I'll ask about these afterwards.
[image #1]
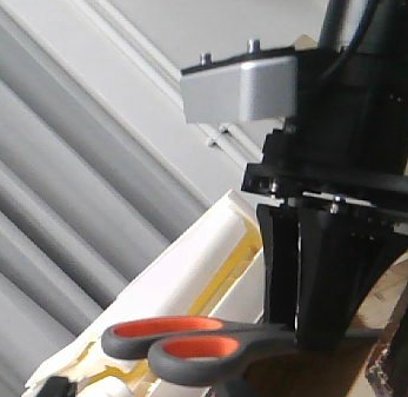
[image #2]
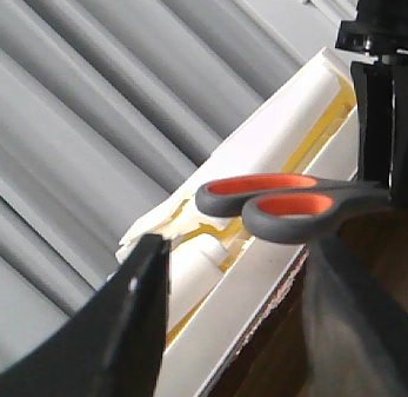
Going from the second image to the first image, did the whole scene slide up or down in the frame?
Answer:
down
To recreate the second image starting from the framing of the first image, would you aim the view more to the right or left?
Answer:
left
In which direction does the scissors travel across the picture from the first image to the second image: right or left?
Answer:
right
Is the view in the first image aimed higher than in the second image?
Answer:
yes
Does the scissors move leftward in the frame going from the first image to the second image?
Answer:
no
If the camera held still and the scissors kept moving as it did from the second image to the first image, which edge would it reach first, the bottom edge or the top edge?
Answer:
the bottom edge
